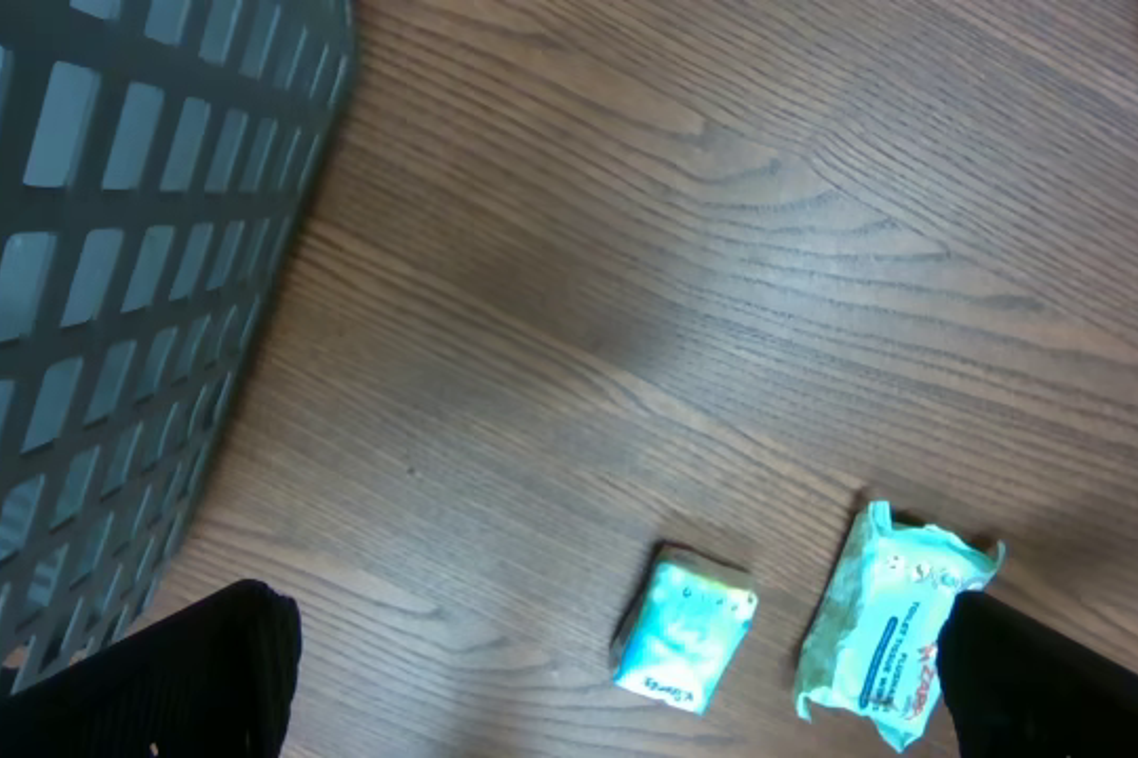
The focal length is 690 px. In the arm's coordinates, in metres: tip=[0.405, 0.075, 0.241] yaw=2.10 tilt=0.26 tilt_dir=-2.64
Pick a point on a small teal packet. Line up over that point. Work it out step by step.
Small teal packet: at (911, 567)
Spot straight below the gripper: (607, 350)
Offset right in the picture ≈ 0.151 m
Offset up in the picture ≈ -0.103 m
Picture right, in the arm's axes = (cos(yaw), sin(yaw)) = (cos(2.10), sin(2.10)) = (-0.505, 0.863)
Picture up, in the arm's axes = (-sin(yaw), cos(yaw)) = (-0.863, -0.505)
Move = offset right · picture right + offset up · picture up = 0.151 · (-0.505, 0.863) + (-0.103) · (-0.863, -0.505) = (0.013, 0.182) m
Target = tip + move = (0.405, 0.075) + (0.013, 0.182) = (0.418, 0.257) m
Distance to move = √(0.013² + 0.182²) = 0.182 m
Lined up already (within 0.02 m)? 0.182 ≥ 0.02, so no
